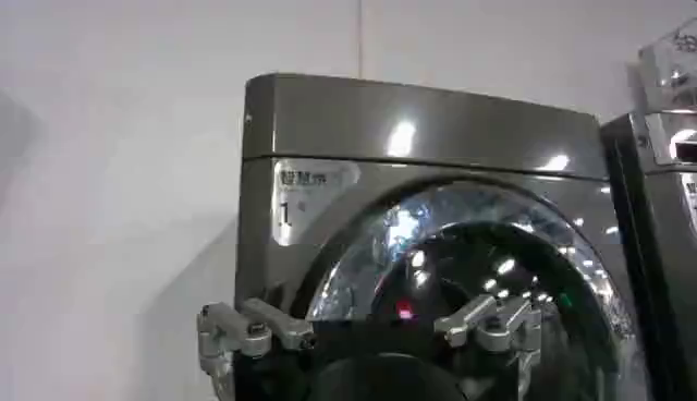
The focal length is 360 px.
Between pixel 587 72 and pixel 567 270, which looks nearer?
pixel 567 270

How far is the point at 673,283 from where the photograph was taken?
659 millimetres

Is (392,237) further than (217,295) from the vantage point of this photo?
No

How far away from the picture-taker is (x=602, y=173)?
2.154 feet

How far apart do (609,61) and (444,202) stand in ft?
7.17

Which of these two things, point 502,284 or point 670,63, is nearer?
point 502,284

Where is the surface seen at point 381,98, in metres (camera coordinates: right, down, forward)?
(0.050, -0.165, 0.558)

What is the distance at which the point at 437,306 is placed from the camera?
59.8 centimetres

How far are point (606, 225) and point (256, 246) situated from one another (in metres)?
0.60

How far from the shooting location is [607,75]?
1996mm

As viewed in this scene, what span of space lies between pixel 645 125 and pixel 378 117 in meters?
0.56

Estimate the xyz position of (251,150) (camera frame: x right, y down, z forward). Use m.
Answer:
(-0.141, -0.077, 0.514)

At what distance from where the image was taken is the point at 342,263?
460mm

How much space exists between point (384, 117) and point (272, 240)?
25.1cm

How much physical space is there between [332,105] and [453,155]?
0.20m

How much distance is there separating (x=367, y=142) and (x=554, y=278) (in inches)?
15.06

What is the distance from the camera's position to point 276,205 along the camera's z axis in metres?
0.48

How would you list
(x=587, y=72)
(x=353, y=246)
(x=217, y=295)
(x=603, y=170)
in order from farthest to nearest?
(x=587, y=72), (x=217, y=295), (x=603, y=170), (x=353, y=246)

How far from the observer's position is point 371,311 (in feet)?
1.52

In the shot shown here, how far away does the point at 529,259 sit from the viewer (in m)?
0.60

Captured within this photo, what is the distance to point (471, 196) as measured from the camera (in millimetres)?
531

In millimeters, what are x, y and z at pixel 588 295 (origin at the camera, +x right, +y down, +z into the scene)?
(381, 144, 569)

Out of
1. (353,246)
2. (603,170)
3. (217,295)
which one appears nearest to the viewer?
(353,246)
